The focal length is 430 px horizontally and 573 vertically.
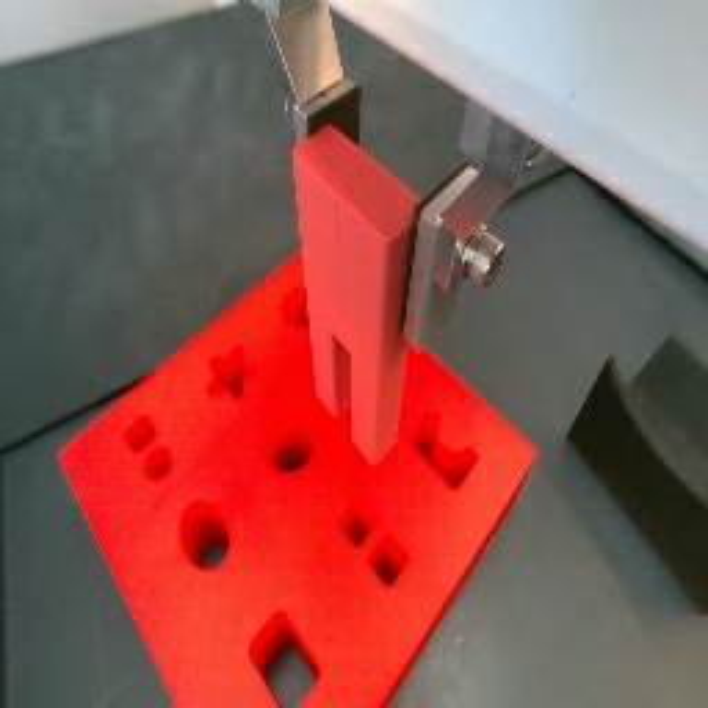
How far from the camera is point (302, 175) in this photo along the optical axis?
12.5cm

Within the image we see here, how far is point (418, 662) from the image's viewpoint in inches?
10.68

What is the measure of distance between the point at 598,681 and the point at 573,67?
0.977 feet

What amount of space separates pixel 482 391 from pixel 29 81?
411mm

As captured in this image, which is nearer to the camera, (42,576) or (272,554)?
(272,554)

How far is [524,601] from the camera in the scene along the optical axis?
0.288m

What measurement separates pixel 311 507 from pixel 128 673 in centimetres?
14.0

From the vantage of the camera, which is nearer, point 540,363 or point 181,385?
point 181,385

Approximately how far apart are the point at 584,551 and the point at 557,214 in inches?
11.79

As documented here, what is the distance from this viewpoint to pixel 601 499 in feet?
1.059

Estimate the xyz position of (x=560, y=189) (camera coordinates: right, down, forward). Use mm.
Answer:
(255, -150, 512)

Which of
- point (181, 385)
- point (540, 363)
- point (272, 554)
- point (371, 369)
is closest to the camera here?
point (371, 369)

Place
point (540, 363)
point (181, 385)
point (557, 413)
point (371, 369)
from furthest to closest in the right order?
point (540, 363), point (557, 413), point (181, 385), point (371, 369)

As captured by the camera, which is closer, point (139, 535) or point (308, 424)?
point (139, 535)

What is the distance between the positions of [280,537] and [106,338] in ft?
0.708

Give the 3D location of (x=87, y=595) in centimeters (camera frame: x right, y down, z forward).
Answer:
(-17.7, 12.3, 29.3)

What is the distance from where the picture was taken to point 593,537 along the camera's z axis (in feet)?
1.011

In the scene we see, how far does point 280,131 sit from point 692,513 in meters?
0.386

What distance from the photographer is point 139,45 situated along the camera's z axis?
35.9cm

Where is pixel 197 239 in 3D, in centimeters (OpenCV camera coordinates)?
(-13.2, -7.9, 38.5)

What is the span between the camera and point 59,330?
35.3 cm

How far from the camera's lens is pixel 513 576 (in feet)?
0.972

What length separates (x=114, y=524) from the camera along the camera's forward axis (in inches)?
10.48
